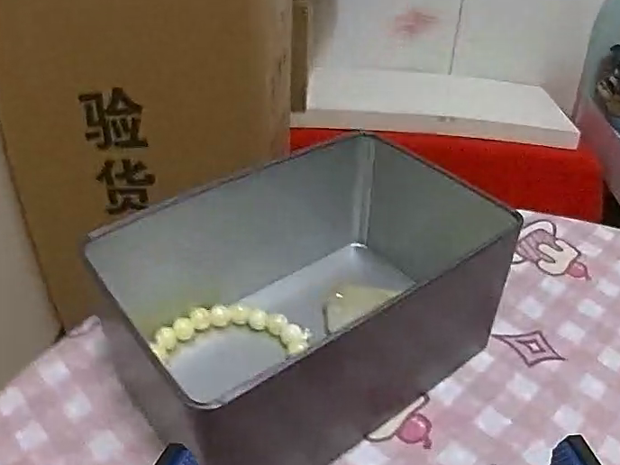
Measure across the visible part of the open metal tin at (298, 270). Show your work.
Real size ≈ 11.5 cm
Edge pixels: (231, 177), (400, 412)
Size in the image = √((400 - 231)² + (412 - 177)²) = 289 px
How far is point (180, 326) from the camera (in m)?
0.234
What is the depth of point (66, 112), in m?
0.711
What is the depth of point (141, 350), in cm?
15.0
